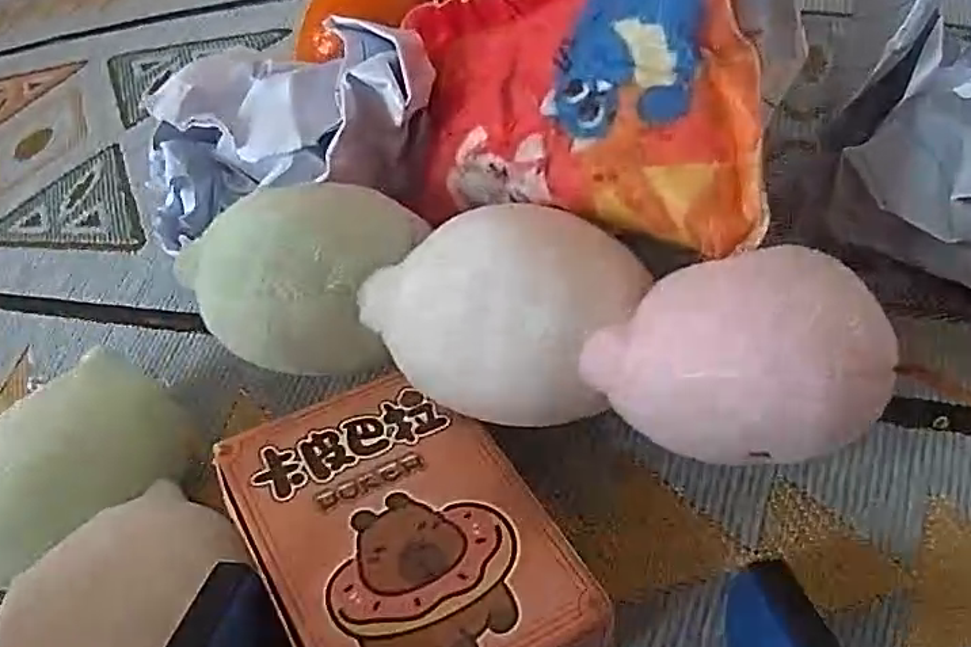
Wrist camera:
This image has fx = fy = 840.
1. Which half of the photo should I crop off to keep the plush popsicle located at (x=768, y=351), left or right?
Left
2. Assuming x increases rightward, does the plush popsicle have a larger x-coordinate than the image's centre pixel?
Yes
